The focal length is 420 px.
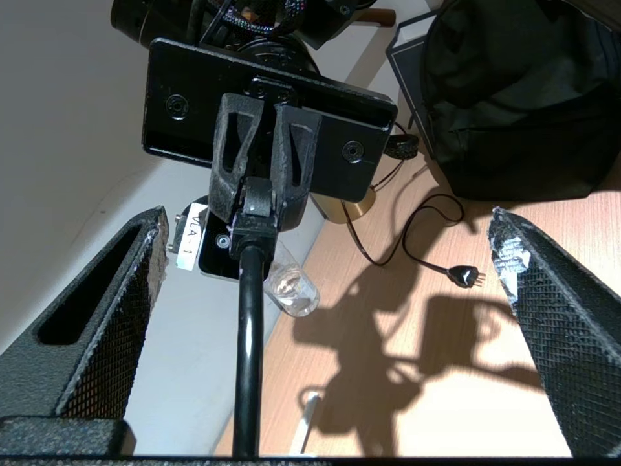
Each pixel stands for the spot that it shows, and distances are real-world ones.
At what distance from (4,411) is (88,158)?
52.9cm

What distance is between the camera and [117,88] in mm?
553

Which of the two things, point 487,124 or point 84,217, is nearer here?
point 84,217

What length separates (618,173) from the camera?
641 mm

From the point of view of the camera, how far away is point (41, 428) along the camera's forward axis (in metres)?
0.060

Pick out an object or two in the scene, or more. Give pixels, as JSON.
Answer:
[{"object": "held cable", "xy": [463, 276]}]

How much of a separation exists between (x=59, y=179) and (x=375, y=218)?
0.567 metres

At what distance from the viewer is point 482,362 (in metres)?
0.543

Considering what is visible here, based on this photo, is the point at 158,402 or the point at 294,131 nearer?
the point at 294,131

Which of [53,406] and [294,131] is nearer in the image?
[53,406]

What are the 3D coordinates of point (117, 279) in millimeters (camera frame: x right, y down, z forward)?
(-43, 10, 91)

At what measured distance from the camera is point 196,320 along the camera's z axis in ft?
2.050

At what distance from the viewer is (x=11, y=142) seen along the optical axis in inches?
18.02

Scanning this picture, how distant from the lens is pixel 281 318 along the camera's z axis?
778mm

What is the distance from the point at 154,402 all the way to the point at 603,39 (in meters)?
0.745

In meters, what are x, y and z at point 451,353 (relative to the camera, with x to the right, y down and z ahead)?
(0.190, 0.163, 0.573)

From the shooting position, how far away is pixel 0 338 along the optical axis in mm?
440

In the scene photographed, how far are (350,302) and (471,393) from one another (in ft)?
0.848
